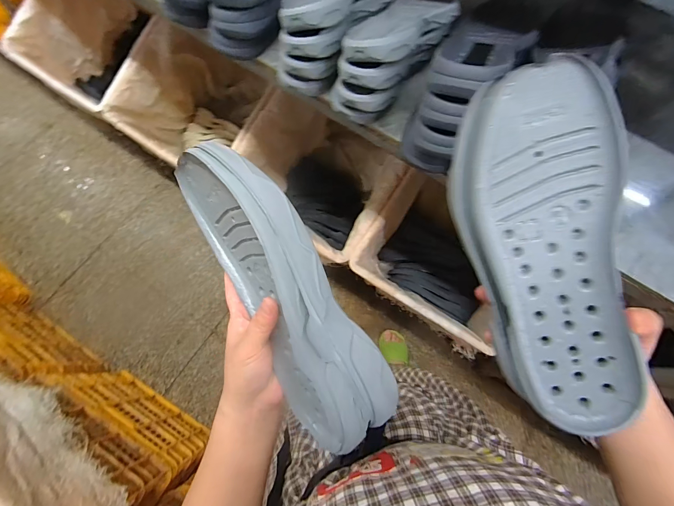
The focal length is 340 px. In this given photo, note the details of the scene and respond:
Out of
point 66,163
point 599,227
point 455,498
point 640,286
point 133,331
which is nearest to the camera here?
point 455,498

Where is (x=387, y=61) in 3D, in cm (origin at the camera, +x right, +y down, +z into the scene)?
(6.5, -24.4, 43.3)

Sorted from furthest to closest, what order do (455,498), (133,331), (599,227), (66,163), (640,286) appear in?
(66,163), (133,331), (640,286), (599,227), (455,498)

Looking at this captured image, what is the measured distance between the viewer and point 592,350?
26.4cm

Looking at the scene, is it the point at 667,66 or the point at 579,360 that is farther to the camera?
the point at 667,66

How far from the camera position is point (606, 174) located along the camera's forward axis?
0.253 meters

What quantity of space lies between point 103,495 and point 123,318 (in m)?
0.881

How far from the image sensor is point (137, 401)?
1131 millimetres

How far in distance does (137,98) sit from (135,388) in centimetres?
100.7

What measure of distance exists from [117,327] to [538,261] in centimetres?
151.8

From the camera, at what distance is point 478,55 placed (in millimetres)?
459

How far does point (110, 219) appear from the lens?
58.63 inches

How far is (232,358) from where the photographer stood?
296 millimetres

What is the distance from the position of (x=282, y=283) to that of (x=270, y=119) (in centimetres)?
90.8

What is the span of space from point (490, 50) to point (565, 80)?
26.2 centimetres

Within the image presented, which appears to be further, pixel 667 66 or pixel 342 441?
pixel 667 66

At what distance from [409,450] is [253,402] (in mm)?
148

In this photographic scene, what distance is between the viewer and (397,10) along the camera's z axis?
532 mm

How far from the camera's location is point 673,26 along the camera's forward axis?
0.644 meters

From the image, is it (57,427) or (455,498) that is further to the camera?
(57,427)

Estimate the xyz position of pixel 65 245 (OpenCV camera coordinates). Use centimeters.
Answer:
(-114.3, -3.2, 143.5)

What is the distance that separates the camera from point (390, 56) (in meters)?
0.427

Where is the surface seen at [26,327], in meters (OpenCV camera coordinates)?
(-1.062, 0.254, 1.167)
